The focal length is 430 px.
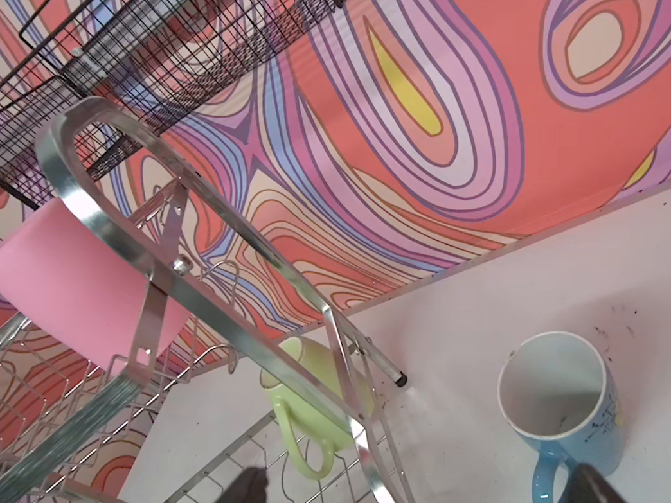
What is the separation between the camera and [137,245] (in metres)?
0.236

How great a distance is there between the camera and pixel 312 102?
1.777 feet

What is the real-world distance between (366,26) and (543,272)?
0.339m

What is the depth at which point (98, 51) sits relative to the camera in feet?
1.676

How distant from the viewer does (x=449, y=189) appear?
0.563 meters

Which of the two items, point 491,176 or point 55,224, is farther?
point 491,176

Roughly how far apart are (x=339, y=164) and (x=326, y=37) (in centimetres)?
15.2

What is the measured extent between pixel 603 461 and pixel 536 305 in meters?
0.202

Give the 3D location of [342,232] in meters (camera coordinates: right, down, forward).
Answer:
(0.015, -0.027, 0.655)

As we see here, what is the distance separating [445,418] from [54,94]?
0.559 m

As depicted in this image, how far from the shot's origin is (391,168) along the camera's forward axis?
1.866ft

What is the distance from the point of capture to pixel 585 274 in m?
0.452

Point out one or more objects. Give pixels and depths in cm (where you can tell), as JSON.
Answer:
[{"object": "pale-green mug", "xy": [311, 421]}, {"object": "blue mug", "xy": [564, 399], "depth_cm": 35.2}]

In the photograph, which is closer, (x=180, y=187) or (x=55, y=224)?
(x=55, y=224)

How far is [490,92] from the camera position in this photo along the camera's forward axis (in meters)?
0.472

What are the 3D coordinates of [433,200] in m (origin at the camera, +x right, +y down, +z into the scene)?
(0.137, -0.066, 0.581)

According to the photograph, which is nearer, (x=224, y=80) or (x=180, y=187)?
(x=180, y=187)

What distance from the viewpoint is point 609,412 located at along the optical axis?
26.9cm
